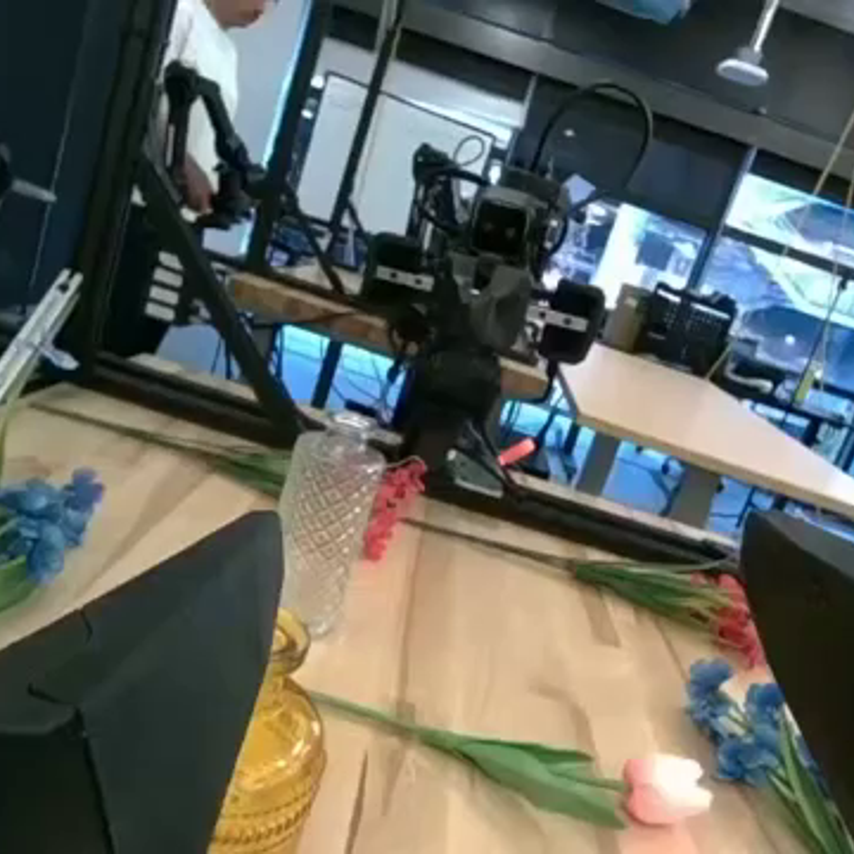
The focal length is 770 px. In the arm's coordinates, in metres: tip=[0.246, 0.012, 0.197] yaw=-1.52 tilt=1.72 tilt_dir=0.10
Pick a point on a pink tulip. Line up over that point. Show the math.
Pink tulip: pixel (665, 798)
Going straight down, the gripper lands: below the image
Error right in the image ≈ 0.163 m
Error up in the image ≈ 0.240 m
Image right, in the arm's axes = (cos(yaw), sin(yaw)) = (cos(-1.52), sin(-1.52)) = (0.051, -0.999)
Image up, in the arm's axes = (-sin(yaw), cos(yaw)) = (0.999, 0.051)
Move = error right * image right + error up * image up = 0.163 * (0.051, -0.999) + 0.240 * (0.999, 0.051) = (0.248, -0.151) m
New position = tip + move = (0.246, 0.012) + (0.248, -0.151) = (0.494, -0.139) m
Length of the move = sqrt(0.248^2 + (-0.151)^2) = 0.290 m
Lined up before the move (within 0.02 m)? 0.290 >= 0.02, so no
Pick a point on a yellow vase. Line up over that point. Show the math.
Yellow vase: pixel (281, 762)
Going straight down, the gripper lands: below the image
Error right in the image ≈ -0.025 m
Error up in the image ≈ 0.097 m
Image right, in the arm's axes = (cos(yaw), sin(yaw)) = (cos(-1.52), sin(-1.52)) = (0.051, -0.999)
Image up, in the arm's axes = (-sin(yaw), cos(yaw)) = (0.999, 0.051)
Move = error right * image right + error up * image up = -0.025 * (0.051, -0.999) + 0.097 * (0.999, 0.051) = (0.096, 0.030) m
New position = tip + move = (0.246, 0.012) + (0.096, 0.030) = (0.342, 0.042) m
Length of the move = sqrt(0.096^2 + 0.030^2) = 0.101 m
Lined up before the move (within 0.02 m)? 0.101 >= 0.02, so no
